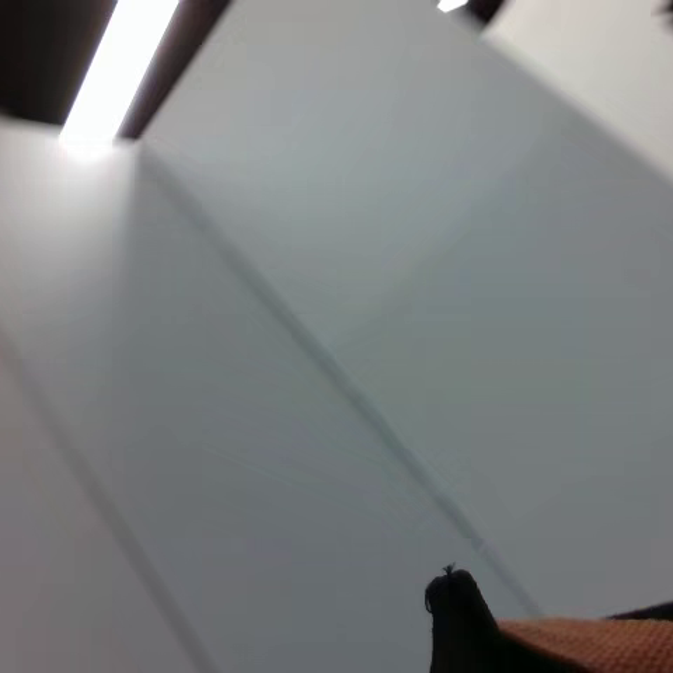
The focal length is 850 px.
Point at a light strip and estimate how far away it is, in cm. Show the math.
Position in the image: (138, 24)
Edge pixels: (94, 59), (141, 80)
Size in pixels = sqrt((141 - 94)^2 + (80 - 59)^2) = 51 px
Physical size ≈ 5.2 cm
Distance = focal length * physical size / size in pixels = 850 * 5.2 / 51 = 86.7 cm
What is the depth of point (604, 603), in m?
0.799
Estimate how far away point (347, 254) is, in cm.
97.4
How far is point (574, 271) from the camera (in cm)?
83.6
